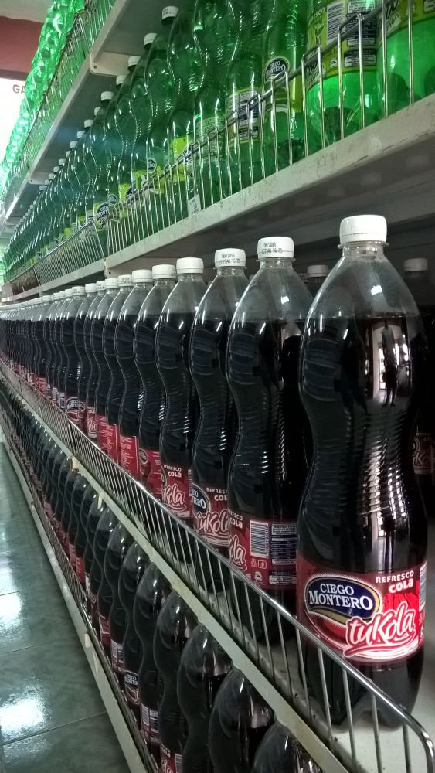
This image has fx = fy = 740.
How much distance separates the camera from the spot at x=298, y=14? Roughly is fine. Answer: 28 inches
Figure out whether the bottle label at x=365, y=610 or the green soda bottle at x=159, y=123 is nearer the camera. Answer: The bottle label
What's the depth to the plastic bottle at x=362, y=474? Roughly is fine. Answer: 20 inches
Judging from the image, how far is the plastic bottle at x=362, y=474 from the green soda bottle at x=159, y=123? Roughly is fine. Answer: 30 inches
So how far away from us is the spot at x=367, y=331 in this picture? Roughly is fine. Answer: 20 inches
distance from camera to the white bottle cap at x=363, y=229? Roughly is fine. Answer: 19 inches
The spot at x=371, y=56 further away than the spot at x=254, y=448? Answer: No
